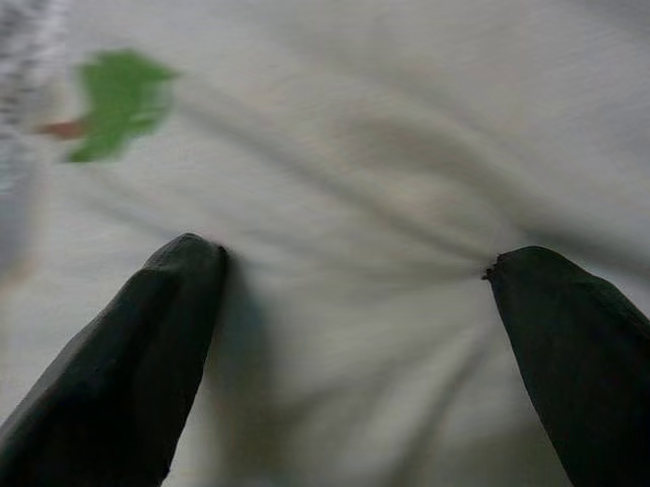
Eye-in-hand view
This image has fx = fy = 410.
Prompt: camera to the surface at (141, 166) distance pls
Options: 0.099 m | 0.047 m
Response: 0.099 m

Prompt: Can you tell how far the surface at (262, 236) is from the camera?
Options: 0.136 m | 0.192 m | 0.096 m
Response: 0.096 m

Prompt: Who's farther from the camera here, the surface at (110, 331) or the surface at (333, 262)?
Options: the surface at (333, 262) | the surface at (110, 331)
Response: the surface at (333, 262)

